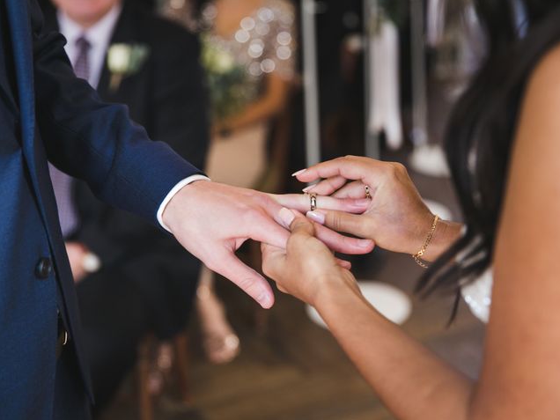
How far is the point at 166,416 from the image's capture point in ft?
8.11

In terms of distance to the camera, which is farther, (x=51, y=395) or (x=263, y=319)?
(x=263, y=319)

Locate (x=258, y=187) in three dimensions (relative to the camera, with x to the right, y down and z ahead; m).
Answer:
(-0.09, -0.09, 3.04)

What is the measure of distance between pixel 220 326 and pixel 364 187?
1733 millimetres

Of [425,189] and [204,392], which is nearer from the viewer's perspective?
[204,392]

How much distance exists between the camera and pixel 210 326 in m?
2.86

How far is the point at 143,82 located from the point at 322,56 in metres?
1.86

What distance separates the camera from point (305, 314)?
305 centimetres

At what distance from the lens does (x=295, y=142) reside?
3.85 metres

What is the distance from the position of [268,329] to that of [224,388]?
0.43m

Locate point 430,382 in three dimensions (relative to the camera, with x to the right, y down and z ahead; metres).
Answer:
(0.18, 0.20, 0.88)

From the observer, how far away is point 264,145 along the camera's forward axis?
3.19 metres

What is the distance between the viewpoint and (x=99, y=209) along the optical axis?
7.15ft

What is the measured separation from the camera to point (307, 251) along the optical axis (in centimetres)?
104

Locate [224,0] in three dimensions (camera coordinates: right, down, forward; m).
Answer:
(-0.24, -0.91, 3.25)

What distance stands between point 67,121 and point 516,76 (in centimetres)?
66

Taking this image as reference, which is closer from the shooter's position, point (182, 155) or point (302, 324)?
point (182, 155)

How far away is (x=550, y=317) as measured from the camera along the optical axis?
29.0 inches

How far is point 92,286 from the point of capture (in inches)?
83.8

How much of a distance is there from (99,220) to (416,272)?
5.50ft

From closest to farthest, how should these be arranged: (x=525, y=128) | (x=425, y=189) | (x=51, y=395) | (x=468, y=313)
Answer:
(x=525, y=128)
(x=51, y=395)
(x=468, y=313)
(x=425, y=189)

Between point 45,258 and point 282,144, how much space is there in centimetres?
217

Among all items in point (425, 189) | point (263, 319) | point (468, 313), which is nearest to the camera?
point (468, 313)
